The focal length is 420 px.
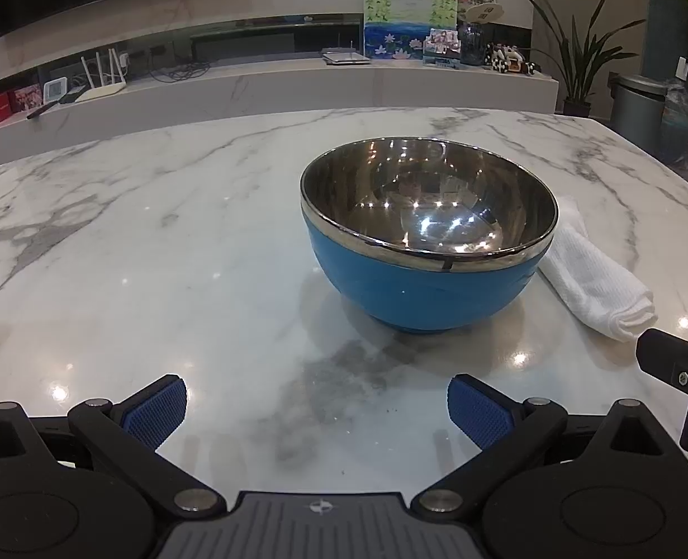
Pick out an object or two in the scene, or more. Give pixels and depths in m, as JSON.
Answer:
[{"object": "marble worktop", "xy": [143, 242], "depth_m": 0.298}]

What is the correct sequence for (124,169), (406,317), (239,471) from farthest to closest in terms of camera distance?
(124,169) → (406,317) → (239,471)

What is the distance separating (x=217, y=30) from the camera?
56.33 inches

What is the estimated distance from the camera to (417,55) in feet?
5.014

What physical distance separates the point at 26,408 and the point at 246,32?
5.560 ft

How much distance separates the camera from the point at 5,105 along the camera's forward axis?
1.338 metres

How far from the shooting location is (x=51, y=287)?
255 mm

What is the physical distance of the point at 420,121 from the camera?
52.0cm

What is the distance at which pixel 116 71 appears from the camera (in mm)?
1372

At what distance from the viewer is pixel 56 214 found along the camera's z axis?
34.1 cm

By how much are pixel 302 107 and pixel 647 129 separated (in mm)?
1498

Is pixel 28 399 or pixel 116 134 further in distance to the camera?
pixel 116 134

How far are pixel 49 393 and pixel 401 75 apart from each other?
4.959 feet

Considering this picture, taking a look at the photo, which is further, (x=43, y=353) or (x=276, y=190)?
(x=276, y=190)

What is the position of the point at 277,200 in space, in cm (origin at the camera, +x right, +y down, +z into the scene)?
(-5.6, -6.7, 34.5)

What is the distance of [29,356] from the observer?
0.202m

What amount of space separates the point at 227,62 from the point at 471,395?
5.738 feet

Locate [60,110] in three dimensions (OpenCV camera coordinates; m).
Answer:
(-1.083, -0.656, 1.241)
